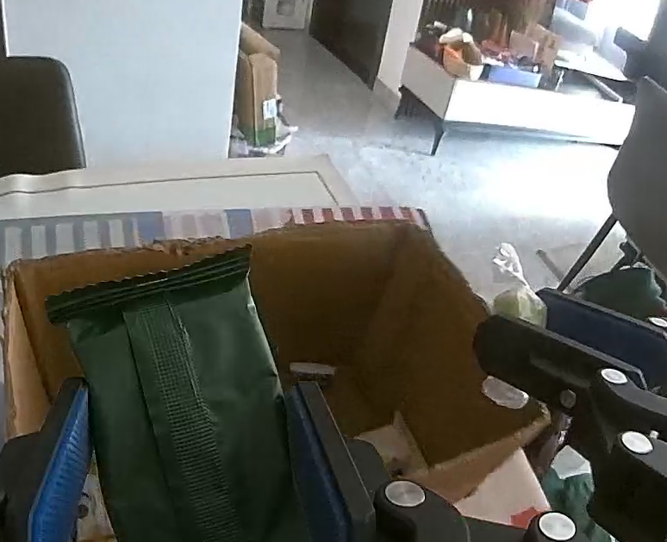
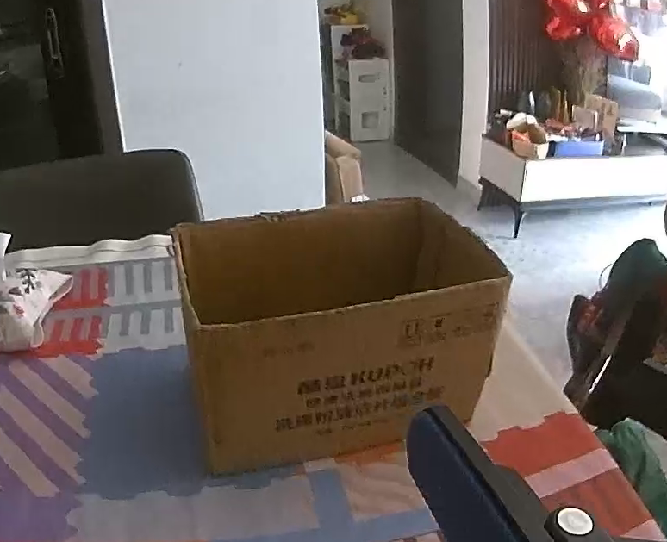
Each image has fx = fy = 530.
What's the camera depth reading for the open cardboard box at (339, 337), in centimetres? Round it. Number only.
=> 34
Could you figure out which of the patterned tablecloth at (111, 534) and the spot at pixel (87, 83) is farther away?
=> spot at pixel (87, 83)
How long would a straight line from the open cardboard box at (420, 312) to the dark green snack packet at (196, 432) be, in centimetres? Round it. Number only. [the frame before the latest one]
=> 23
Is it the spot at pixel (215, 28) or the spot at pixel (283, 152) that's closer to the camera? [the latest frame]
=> spot at pixel (215, 28)
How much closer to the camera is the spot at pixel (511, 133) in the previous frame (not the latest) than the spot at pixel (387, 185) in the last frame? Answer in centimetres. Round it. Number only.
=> 58
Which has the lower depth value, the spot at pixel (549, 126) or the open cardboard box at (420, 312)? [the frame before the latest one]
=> open cardboard box at (420, 312)
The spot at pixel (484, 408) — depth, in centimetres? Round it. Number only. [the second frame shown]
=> 46
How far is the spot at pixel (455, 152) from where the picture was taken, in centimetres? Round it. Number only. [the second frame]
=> 301
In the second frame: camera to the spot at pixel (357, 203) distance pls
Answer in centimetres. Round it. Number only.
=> 47
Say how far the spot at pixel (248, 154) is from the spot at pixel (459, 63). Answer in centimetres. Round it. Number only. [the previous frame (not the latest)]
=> 107
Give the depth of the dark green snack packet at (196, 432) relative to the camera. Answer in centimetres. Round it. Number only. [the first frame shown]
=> 11
